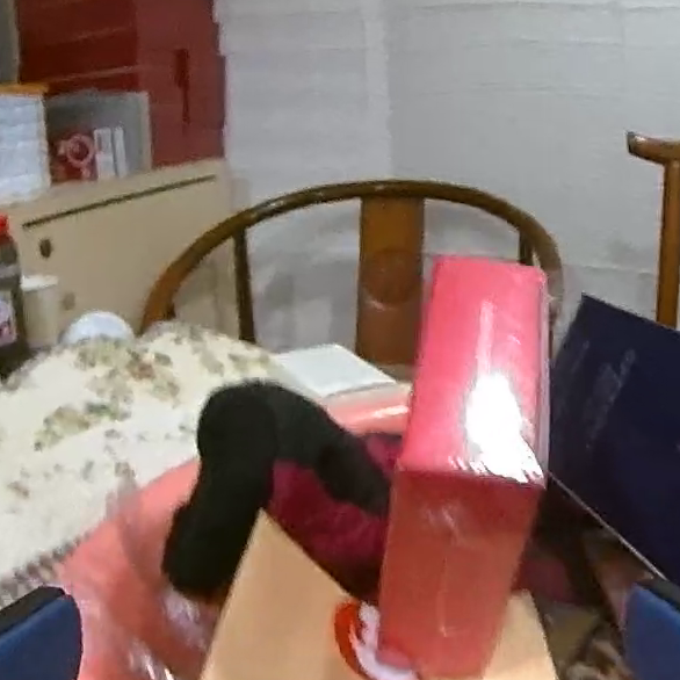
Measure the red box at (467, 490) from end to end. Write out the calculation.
Physical span ~ 12.1 cm
Opposite edges: (433, 678), (509, 264)
Span in pixels = sqrt((509 - 433)**2 + (678 - 264)**2) = 421 px
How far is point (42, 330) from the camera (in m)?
0.907
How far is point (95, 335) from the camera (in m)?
0.734
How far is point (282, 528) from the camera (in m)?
0.256
